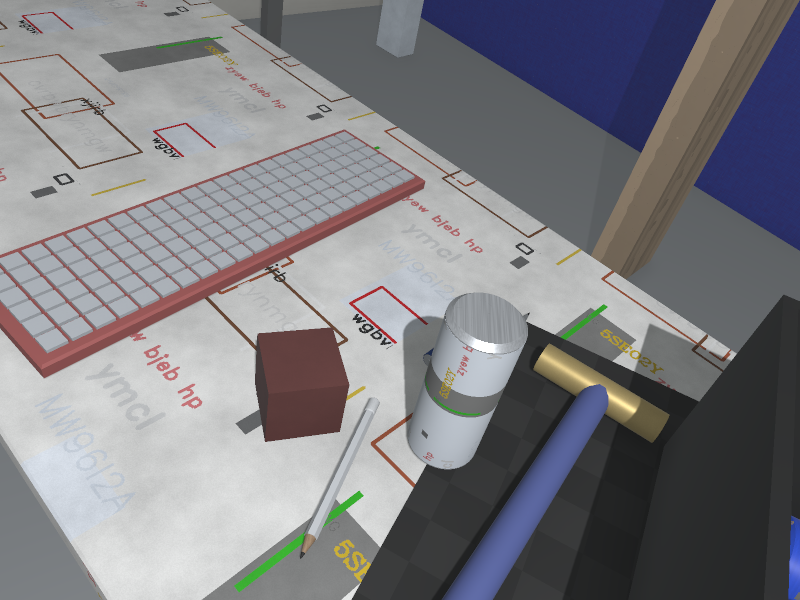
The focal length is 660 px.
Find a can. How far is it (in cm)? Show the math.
Location: (465, 378)
Endpoints: (427, 368), (501, 393)
Span in pixels = sqrt((501 - 427)^2 + (393 - 368)^2) = 78 px
Physical span: about 5.0 cm
Depth = focal length * physical span / span in pixels = 660 * 5.0 / 78 = 42.3 cm
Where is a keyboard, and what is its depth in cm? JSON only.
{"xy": [186, 246], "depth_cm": 57.9}
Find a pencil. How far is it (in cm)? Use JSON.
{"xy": [339, 476], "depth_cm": 45.0}
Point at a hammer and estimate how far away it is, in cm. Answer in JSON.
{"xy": [551, 468], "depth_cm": 46.6}
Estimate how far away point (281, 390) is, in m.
0.44
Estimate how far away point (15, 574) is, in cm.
114.8
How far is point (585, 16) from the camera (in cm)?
278.9
